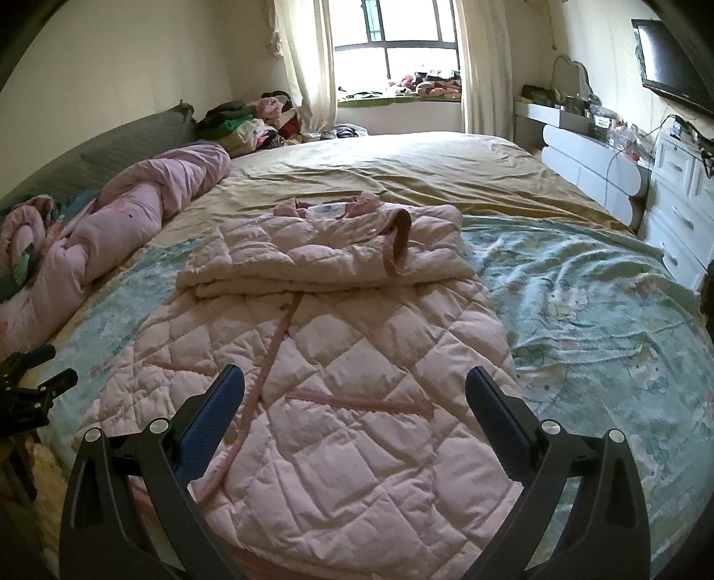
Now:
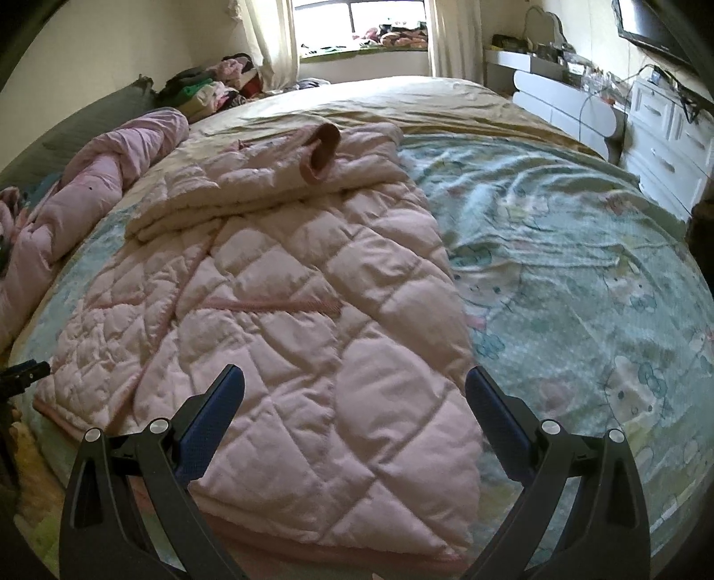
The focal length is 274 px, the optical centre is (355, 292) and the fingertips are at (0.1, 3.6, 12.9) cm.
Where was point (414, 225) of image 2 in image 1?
[488, 333]
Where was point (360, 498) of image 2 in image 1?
[455, 553]
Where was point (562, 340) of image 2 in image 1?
[592, 427]
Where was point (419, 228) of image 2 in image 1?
[493, 336]
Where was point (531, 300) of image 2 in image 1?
[572, 396]
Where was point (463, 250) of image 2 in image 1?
[522, 350]
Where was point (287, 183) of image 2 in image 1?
[369, 274]
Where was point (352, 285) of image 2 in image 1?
[443, 391]
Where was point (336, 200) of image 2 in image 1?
[412, 293]
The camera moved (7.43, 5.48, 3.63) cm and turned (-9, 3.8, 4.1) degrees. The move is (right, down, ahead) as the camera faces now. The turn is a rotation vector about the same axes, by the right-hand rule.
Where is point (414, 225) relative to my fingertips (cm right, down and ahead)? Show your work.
Same point in image 1: (488, 333)
Lens distortion: too large to triangulate
Estimated depth: about 25.2 cm
Right of the camera: about 5.7 cm
Down from the camera: about -6.5 cm
From the fingertips = (right, down, depth) - fingertips = (5.7, -6.5, 25.2) - (0.1, 3.6, 12.9) = (5.6, -10.1, 12.3) cm
Between the fingers? no
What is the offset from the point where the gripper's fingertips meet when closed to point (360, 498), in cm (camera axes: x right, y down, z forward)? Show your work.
Same point in image 1: (455, 553)
Lens distortion: too large to triangulate
Estimated depth: about 11.4 cm
Right of the camera: about 0.3 cm
Down from the camera: about 10.8 cm
From the fingertips = (right, down, depth) - fingertips = (0.3, 10.8, 11.4) - (0.1, 3.6, 12.9) = (0.2, 7.2, -1.5) cm
Between the fingers? no
